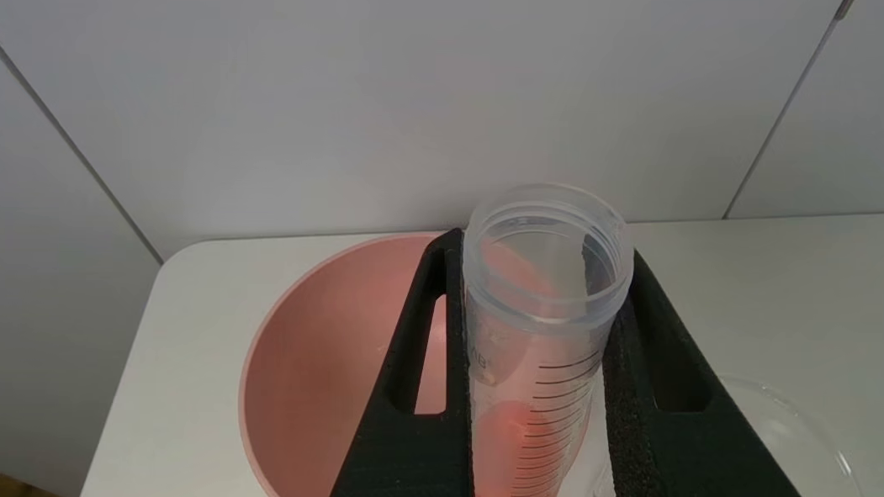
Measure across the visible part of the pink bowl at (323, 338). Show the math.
True size ≈ 12.0 cm
Edge pixels: (270, 496), (358, 245)
Size in pixels = √((358 - 270)² + (496 - 245)²) = 266 px
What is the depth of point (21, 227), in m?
0.341
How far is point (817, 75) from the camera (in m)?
0.294
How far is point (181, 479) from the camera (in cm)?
27.9
